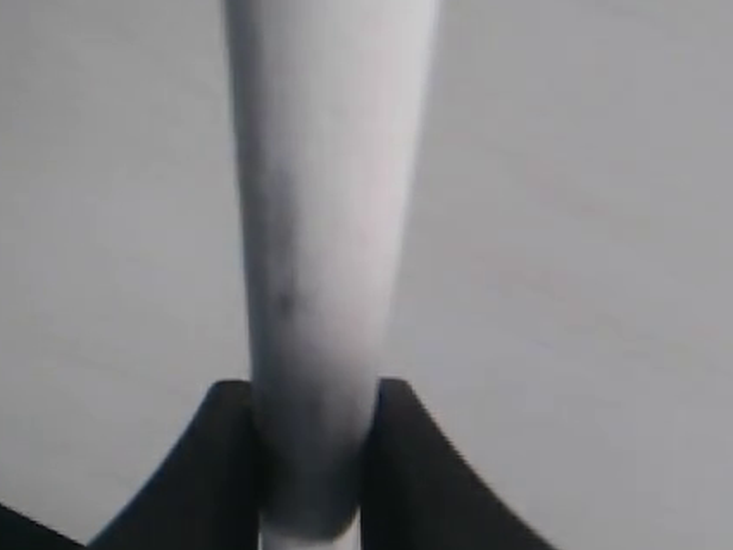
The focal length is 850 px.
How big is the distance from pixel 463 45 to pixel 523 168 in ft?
0.145

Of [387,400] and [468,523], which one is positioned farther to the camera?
[387,400]

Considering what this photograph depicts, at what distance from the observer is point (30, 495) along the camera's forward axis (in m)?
0.340

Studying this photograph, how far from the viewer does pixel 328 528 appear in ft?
0.369

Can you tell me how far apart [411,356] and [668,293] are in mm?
85

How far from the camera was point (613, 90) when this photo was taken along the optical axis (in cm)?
26.9

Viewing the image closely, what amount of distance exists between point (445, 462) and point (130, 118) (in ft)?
0.755

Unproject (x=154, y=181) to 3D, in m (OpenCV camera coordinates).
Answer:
(-0.076, -0.033, 0.297)

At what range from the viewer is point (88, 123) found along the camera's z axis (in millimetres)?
295

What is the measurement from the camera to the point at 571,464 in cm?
30.2

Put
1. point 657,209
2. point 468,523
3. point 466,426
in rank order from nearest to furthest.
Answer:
point 468,523, point 657,209, point 466,426

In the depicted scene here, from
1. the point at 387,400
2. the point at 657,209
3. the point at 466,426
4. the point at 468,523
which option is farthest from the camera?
the point at 466,426

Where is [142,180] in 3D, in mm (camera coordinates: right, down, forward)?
(-80, -34, 298)

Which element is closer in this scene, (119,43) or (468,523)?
(468,523)

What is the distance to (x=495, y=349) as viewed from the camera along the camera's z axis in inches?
11.63

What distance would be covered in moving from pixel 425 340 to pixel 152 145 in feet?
0.385

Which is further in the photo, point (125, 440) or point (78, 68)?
point (125, 440)

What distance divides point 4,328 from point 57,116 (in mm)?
87

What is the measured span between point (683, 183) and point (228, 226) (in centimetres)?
15.0

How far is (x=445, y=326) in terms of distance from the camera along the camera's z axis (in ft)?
0.969

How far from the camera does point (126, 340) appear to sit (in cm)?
31.5

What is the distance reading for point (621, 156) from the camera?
0.274 meters

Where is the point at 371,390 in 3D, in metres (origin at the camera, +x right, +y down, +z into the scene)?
(0.001, 0.014, 0.105)
